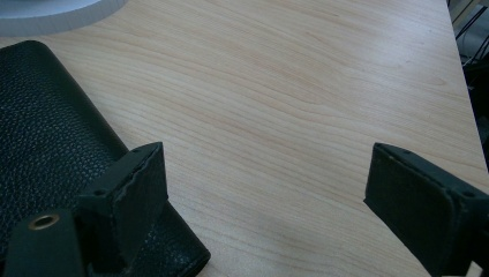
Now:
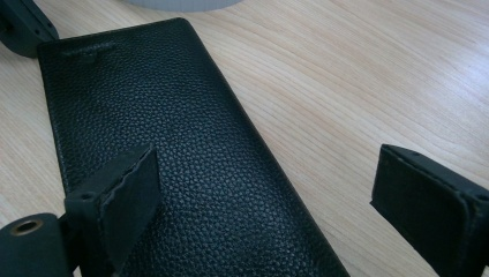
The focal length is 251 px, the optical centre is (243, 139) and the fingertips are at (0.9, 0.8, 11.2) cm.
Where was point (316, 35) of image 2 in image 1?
[188, 33]
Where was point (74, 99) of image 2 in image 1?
out of view
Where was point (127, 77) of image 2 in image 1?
out of view
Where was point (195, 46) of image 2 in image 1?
[49, 65]
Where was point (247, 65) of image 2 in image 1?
[116, 74]
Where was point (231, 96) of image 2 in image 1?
[90, 110]
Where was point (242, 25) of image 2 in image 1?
[111, 37]
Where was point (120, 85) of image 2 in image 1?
out of view
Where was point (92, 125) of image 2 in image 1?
out of view
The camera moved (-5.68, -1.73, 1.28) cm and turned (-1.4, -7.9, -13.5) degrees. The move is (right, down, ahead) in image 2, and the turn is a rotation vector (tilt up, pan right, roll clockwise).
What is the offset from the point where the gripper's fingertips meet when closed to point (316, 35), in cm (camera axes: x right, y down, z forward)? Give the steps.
Same point in image 1: (188, 33)
Lens distortion: small
Without the rotation = (188, 33) rotated by (1.4, 7.9, 13.5) degrees = (249, 21)
Parallax in x = 249 - 316 = -67 px
Pixels from centre = 249 - 243 = 6 px
Depth = (focal length × move right - pixels from centre × move ahead) / parallax = (251 × (-5.68) - 6 × 1.28) / (-67) = (-1425.68 - 7.68) / (-67) = -1433.36 / (-67) = 21.4 cm
Right of the camera = (x - centre x) × depth / focal length = (316 - 243) × 21.4 / 251 = 6.2 cm
Down from the camera = (y - centre y) × depth / focal length = (35 - 139) × 21.4 / 251 = -8.9 cm
From the fingertips = (right, down, depth) - fingertips = (6.2, -8.9, 21.4) - (0.9, 0.8, 11.2) = (5.3, -9.7, 10.2) cm
Would the fingertips close on that exact spot? no
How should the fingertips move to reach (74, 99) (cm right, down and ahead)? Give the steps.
Same point in image 1: out of view, so can't triangulate
Depth ≈ 12.6 cm
Right of the camera = (x - centre x) × depth / focal length = (74 - 243) × 12.6 / 251 = -8.5 cm
Down from the camera = (y - centre y) × depth / focal length = (99 - 139) × 12.6 / 251 = -2.0 cm
From the fingertips = (right, down, depth) - fingertips = (-8.5, -2.0, 12.6) - (0.9, 0.8, 11.2) = (-9.4, -2.8, 1.4) cm
Would the fingertips close on that exact spot? no
